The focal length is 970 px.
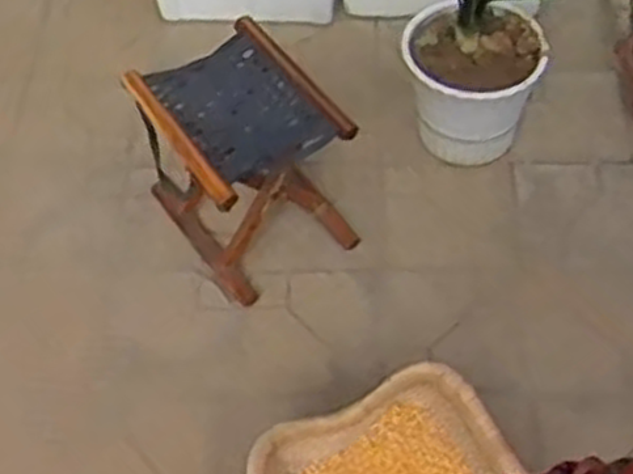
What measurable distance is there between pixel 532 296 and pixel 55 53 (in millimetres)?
1143

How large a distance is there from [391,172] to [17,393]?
0.81 m

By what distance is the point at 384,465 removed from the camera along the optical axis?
1.49 metres

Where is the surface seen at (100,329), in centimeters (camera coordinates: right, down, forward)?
(-37.4, 16.0, 169.1)

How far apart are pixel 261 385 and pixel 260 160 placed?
383 mm

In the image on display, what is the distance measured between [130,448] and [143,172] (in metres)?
0.61

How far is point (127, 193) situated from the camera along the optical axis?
1.94 m

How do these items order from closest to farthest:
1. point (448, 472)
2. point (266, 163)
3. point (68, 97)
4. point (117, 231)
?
point (448, 472) → point (266, 163) → point (117, 231) → point (68, 97)

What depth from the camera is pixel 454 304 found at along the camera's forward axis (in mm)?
1679

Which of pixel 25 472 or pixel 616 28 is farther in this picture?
pixel 616 28

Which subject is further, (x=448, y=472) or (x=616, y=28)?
(x=616, y=28)

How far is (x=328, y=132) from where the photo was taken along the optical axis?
1.58 m

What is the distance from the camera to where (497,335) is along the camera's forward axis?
1.61 m

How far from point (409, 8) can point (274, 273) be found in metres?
0.70

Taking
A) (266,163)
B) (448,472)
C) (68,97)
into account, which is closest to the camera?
(448,472)

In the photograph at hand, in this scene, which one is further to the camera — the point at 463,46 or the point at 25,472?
the point at 463,46

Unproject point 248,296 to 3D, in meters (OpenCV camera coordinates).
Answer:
(-0.121, 0.106, 1.736)

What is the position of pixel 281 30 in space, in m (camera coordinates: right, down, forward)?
(-0.076, -0.444, 2.100)

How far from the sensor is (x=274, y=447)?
4.715 feet

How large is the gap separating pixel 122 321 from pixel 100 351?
0.209 feet

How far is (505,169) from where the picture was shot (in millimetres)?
1890

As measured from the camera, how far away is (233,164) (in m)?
1.63

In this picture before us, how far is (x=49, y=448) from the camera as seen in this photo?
63.55 inches
